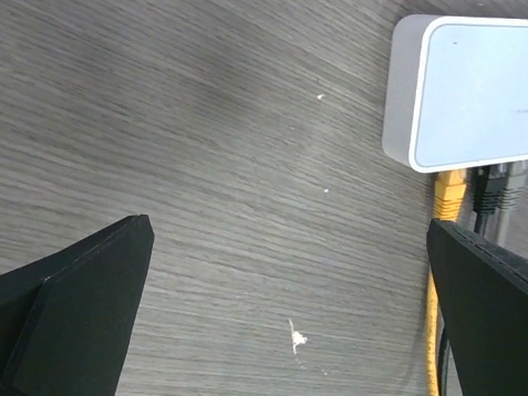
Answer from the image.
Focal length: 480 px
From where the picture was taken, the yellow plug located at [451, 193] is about 24.1 centimeters away.
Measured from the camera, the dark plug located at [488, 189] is 25.3 centimeters away.
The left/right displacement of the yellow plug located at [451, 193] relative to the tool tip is 8.1 centimeters to the right.
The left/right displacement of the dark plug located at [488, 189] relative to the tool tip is 10.5 centimeters to the right.
